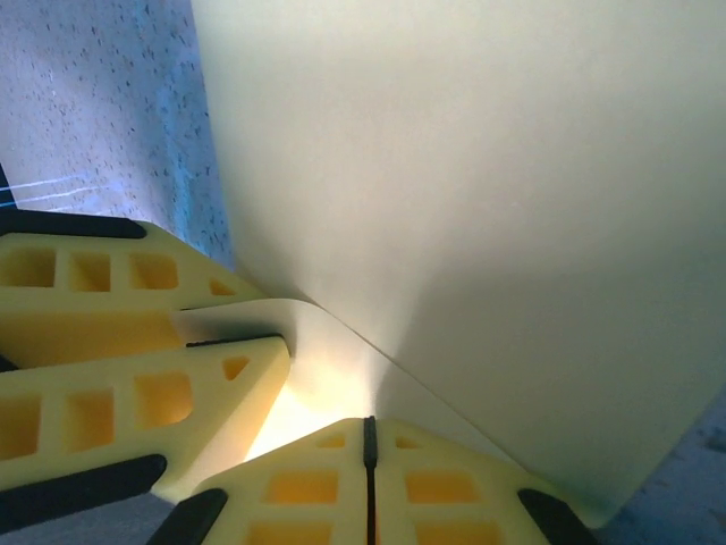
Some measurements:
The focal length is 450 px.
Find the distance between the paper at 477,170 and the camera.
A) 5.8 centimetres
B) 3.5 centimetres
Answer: A
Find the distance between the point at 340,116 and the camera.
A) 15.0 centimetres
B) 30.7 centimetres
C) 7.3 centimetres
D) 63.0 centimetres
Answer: C
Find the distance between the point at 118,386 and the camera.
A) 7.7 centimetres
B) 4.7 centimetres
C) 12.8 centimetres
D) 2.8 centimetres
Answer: A
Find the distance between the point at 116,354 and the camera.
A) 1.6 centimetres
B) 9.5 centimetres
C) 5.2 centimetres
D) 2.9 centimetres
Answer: B
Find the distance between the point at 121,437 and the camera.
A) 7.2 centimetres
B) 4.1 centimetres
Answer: A
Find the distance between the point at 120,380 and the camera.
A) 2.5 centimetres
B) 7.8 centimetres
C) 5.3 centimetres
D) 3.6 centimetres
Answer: B
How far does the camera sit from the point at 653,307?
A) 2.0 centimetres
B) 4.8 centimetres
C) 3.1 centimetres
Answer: B
